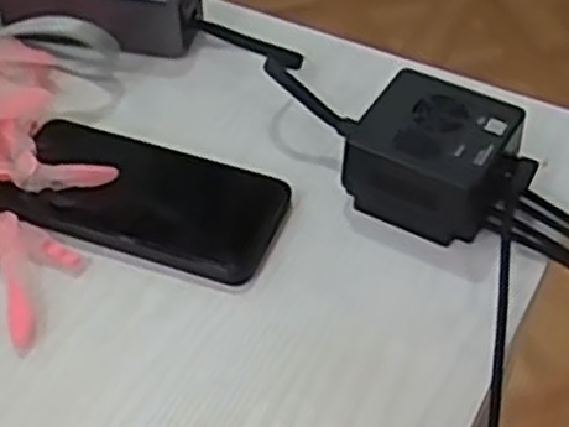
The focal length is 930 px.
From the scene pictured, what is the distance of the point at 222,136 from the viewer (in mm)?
549

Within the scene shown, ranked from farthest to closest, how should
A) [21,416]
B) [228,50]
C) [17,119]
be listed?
1. [228,50]
2. [17,119]
3. [21,416]

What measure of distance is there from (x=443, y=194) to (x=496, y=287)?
54mm

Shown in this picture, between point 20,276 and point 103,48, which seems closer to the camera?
point 20,276

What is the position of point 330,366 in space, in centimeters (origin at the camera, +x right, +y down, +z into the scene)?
(2.2, 7.4, 44.4)

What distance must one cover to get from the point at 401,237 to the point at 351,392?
108 mm

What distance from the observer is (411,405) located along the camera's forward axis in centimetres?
43.3

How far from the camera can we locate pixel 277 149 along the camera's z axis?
1.810 feet

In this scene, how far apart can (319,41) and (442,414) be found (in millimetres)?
290

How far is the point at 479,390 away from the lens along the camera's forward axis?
17.25 inches

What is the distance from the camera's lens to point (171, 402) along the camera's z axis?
42.8cm

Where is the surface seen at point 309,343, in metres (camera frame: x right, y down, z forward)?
(0.012, 0.064, 0.455)

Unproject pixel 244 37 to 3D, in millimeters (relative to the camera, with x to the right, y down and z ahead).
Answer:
(-27, -118, 625)

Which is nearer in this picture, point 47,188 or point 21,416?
point 21,416

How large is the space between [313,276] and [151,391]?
110 mm

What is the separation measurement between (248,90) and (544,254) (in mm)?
214

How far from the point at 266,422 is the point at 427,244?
0.141 metres

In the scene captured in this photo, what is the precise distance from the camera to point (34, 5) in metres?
0.608

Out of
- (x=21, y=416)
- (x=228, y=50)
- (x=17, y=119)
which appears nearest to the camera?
(x=21, y=416)

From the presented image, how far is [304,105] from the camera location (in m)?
0.538

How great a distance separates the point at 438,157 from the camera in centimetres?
48.0

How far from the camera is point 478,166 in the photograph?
0.473 metres

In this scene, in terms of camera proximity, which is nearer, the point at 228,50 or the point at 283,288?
the point at 283,288
